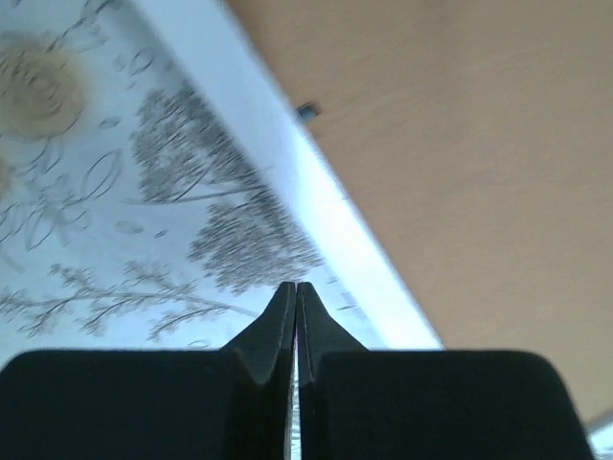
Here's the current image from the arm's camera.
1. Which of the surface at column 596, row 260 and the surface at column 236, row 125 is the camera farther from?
The surface at column 596, row 260.
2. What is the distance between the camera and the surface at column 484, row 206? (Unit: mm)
164 mm.
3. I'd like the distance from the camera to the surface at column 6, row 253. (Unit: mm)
145 mm.
